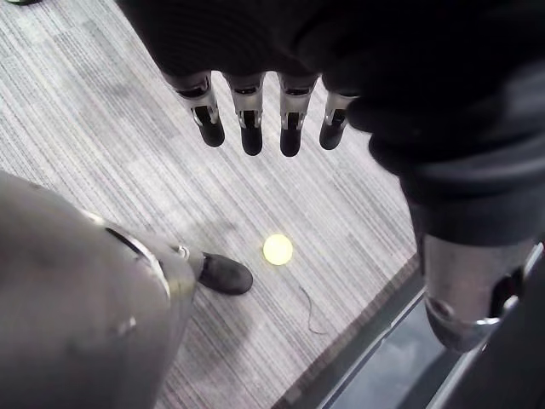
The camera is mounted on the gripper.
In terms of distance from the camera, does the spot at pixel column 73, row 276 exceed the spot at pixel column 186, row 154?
no
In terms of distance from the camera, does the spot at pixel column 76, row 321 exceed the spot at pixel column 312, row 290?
no
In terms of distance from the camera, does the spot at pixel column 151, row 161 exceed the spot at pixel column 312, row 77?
yes
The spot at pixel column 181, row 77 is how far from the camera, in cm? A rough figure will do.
10 centimeters
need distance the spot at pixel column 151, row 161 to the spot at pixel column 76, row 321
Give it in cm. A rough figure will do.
50 centimeters
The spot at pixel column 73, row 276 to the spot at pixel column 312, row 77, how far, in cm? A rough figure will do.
14 centimeters
